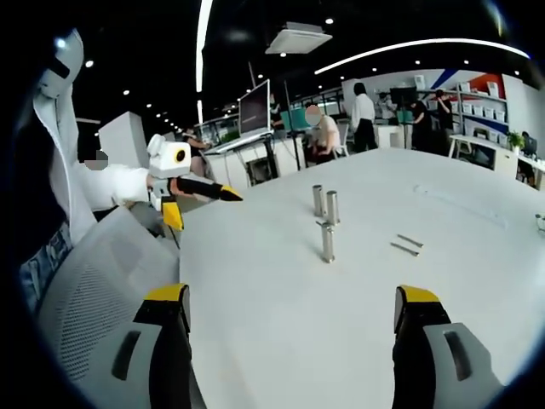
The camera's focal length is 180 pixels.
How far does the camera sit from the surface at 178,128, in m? Looks like 4.325 m.
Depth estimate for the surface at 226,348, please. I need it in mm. It's roughly 150 mm from the lens.
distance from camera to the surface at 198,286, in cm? 24.7 cm or so.
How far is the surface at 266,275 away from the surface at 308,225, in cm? 14.3 cm or so.
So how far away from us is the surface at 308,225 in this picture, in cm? That's 35.5 cm.
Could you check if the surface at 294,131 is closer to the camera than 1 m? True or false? false
